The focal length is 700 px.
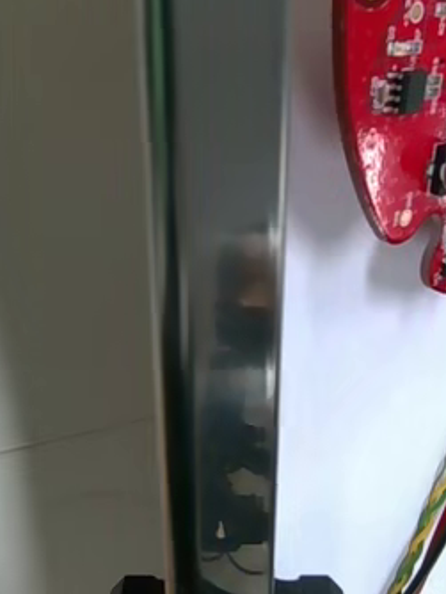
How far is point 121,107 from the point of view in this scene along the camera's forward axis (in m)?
0.107

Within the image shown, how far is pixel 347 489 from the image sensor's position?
17.5cm

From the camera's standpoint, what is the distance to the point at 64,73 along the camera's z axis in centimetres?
10.0

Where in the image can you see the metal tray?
[226, 43]

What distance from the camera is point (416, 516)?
0.192 meters

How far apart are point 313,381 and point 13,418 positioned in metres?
0.065

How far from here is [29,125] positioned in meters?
0.100

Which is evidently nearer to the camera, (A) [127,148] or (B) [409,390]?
(A) [127,148]

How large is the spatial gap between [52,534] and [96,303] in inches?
1.90

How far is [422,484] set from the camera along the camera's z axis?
7.36 inches

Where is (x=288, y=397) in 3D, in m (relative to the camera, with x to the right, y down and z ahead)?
(0.014, 0.021, 0.153)

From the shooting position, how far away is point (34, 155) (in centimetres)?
10.2

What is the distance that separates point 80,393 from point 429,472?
104mm

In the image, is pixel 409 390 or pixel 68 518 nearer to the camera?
pixel 68 518

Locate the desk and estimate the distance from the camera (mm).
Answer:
(359,417), 166 mm

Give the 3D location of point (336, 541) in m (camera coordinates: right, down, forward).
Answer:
(0.029, 0.062, 0.182)

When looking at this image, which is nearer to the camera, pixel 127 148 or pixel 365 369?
pixel 127 148

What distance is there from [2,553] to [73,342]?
45 mm

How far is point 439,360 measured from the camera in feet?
0.558
